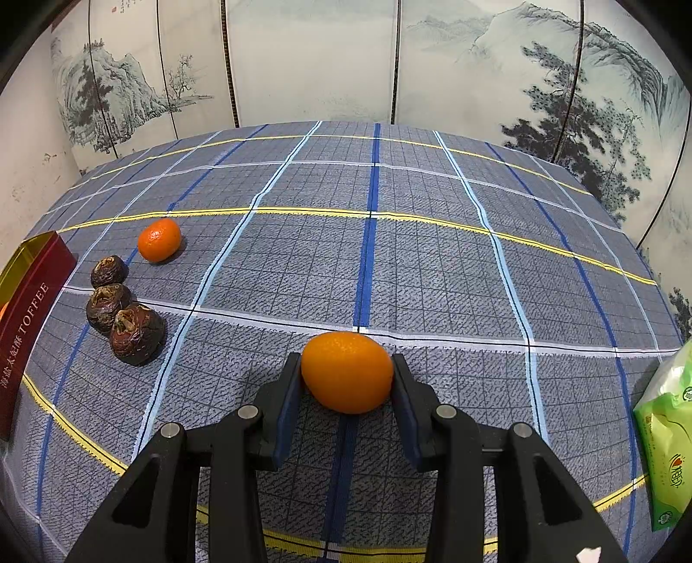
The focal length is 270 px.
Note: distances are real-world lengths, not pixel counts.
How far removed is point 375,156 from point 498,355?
0.868 feet

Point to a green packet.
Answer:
[668, 438]

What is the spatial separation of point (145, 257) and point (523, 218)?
1.144 ft

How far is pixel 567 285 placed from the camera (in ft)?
0.531

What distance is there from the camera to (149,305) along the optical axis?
0.150m

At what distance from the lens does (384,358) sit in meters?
0.100

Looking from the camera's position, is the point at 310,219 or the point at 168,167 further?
the point at 168,167

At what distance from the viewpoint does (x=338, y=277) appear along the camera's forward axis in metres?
0.165

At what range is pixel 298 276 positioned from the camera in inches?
6.51

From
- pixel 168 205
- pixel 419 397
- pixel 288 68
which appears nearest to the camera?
pixel 419 397

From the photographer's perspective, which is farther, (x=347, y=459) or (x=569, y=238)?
(x=569, y=238)

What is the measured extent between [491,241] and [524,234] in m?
0.048

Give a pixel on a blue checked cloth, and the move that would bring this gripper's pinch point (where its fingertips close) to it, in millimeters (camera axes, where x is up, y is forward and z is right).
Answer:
[433,269], offset (53, 40, 58)

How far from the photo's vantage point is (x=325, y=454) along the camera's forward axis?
99 mm

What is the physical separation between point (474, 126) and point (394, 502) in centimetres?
80.8

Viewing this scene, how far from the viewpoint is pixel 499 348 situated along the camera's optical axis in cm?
13.0

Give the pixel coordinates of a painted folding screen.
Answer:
[312,61]

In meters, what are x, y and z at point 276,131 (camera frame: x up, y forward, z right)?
(0.272, 0.377, -0.114)

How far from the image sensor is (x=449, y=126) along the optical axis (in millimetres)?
598

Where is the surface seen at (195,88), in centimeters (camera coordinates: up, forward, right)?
(75.2, 63.6, -54.4)

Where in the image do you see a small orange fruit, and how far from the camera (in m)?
(347,371), 0.095 m
